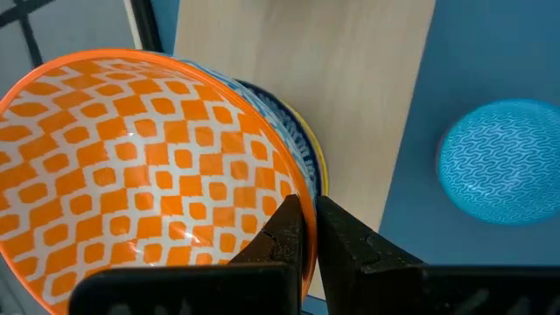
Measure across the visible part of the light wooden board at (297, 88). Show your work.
True size ≈ 15.7 cm
Opposite edges: (210, 67), (406, 115)
Size in the image = sqrt((406 - 210)^2 + (115 - 67)^2) = 202 px
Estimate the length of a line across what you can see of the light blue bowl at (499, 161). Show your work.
True size ≈ 11.3 cm
Opposite edges: (498, 101), (498, 223)
Size in the image = 223 - 101 = 122 px
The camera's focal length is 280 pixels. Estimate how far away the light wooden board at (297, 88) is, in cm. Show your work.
Depth = focal length * true size / size in the image = 280 * 15.7 / 202 = 21.8 cm
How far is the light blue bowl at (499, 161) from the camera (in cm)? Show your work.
Depth = focal length * true size / size in the image = 280 * 11.3 / 122 = 25.9 cm
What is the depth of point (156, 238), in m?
0.149
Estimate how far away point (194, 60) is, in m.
0.236
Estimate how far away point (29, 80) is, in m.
0.100
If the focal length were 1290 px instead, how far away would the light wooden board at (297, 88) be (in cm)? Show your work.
Depth = focal length * true size / size in the image = 1290 * 15.7 / 202 = 100.3 cm
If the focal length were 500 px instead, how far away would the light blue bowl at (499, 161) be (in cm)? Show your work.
Depth = focal length * true size / size in the image = 500 * 11.3 / 122 = 46.3 cm
